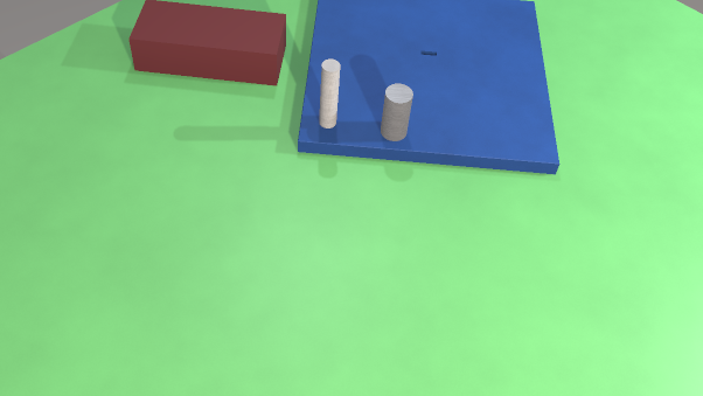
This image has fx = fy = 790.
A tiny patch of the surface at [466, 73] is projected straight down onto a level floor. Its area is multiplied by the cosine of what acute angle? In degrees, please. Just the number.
0
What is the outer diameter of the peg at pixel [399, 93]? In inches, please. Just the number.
0.8
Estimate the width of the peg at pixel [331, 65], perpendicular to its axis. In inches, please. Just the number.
0.5
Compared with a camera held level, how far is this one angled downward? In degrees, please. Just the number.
52
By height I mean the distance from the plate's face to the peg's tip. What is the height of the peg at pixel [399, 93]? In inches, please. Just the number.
1.5
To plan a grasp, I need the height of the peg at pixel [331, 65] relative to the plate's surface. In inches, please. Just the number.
2.2
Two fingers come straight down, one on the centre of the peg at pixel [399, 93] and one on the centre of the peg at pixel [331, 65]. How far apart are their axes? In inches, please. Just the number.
1.9
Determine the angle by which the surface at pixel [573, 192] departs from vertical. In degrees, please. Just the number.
90
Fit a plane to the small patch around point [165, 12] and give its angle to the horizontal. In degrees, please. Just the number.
0
